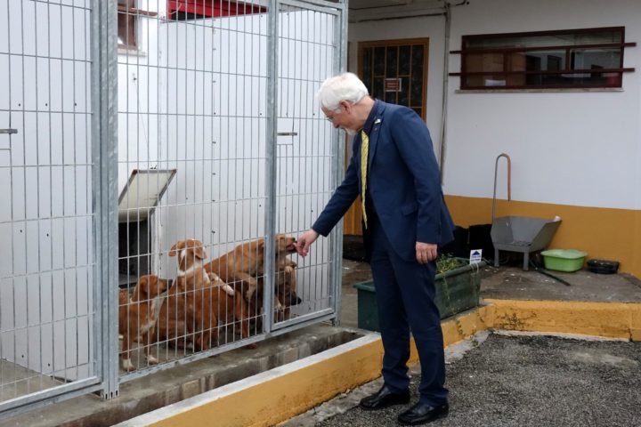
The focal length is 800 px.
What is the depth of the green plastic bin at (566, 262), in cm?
668.5
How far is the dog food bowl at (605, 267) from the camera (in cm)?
657.5
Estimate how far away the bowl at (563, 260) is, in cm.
668.5
